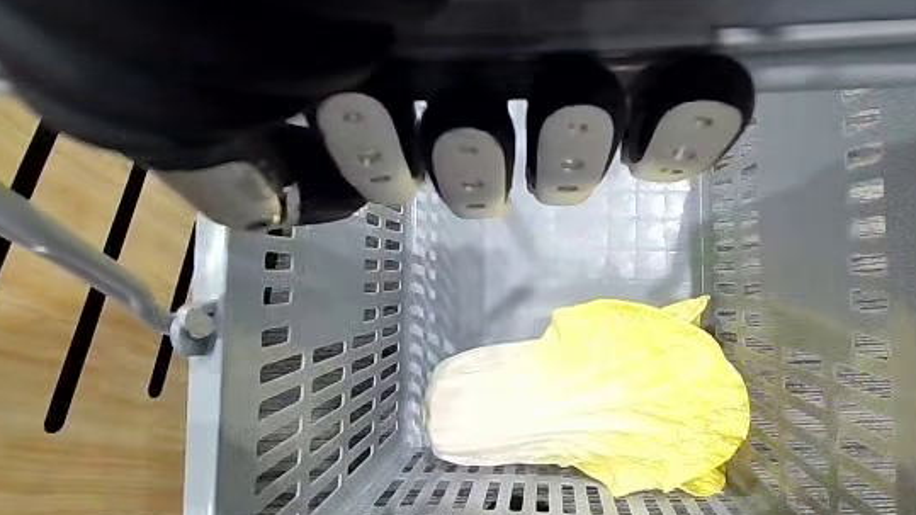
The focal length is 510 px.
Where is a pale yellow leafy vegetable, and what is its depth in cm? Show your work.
Location: (624, 393)
Endpoints: (429, 396), (746, 396)
Size in the image = 746 - 429 = 317 px
Real size ≈ 19.3 cm
Distance from the camera = focal length · real size / size in the image = 510 · 19.3 / 317 = 31.1 cm
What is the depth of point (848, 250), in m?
0.200
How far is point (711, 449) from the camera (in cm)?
29.7
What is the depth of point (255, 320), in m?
0.203
